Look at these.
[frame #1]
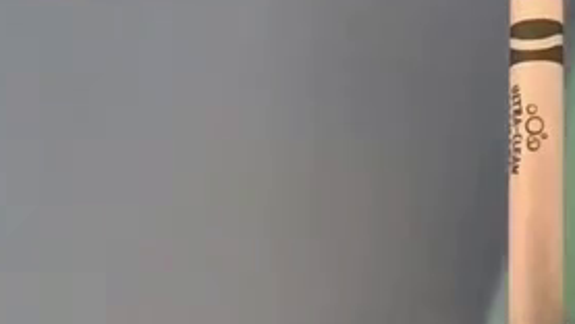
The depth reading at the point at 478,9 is 7.4 in.
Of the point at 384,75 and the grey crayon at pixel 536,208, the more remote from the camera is the point at 384,75.
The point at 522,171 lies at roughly 3.9 in from the camera.
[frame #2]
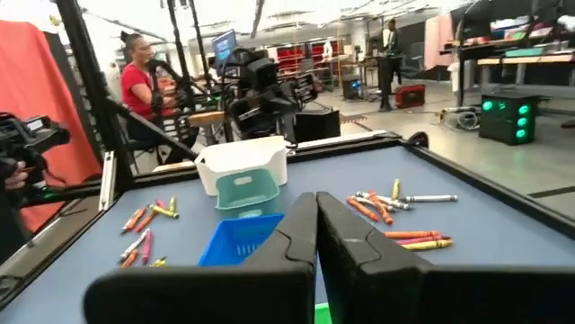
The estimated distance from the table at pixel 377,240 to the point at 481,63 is 194.6 in.
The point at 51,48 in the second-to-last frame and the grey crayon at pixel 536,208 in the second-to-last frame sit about 6.4 in from each other.
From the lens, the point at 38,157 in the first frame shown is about 9.0 in away.
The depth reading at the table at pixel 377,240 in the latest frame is 2.7 in.
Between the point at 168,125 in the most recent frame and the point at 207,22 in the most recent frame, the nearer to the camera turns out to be the point at 168,125 in the most recent frame.
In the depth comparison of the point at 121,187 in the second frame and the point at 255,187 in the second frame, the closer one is the point at 255,187 in the second frame.
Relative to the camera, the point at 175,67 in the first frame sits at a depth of 8.3 in.
